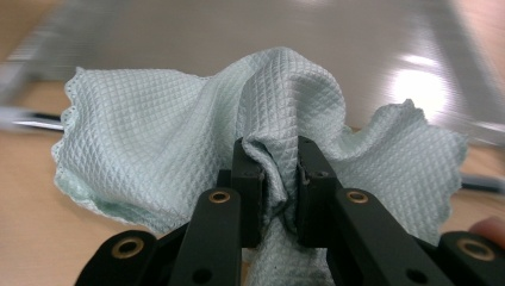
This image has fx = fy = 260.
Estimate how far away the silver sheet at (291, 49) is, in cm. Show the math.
Actual size ~ 27.5 cm
Edge pixels: (61, 21), (492, 75)
Apparent size = sqrt((492 - 61)**2 + (75 - 21)**2) = 434 px
Distance from the camera = focal length * actual size / apparent size = 260 * 27.5 / 434 = 16.5 cm
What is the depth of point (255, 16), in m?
0.177
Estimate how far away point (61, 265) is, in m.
0.098
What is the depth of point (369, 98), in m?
0.147
